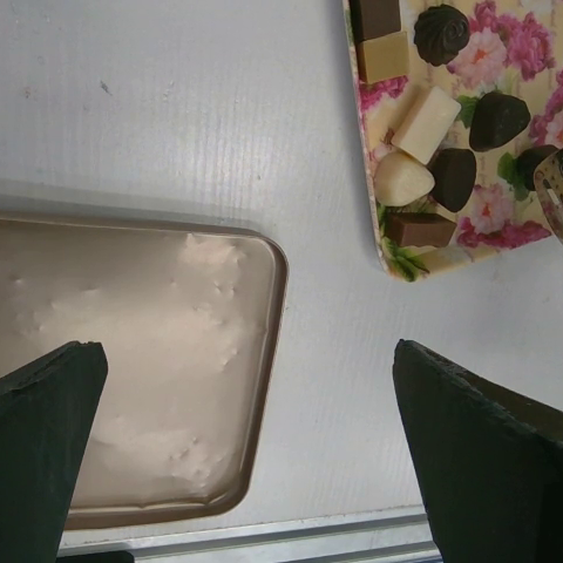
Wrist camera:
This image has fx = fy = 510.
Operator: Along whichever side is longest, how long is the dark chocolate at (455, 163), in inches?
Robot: 1.4 inches
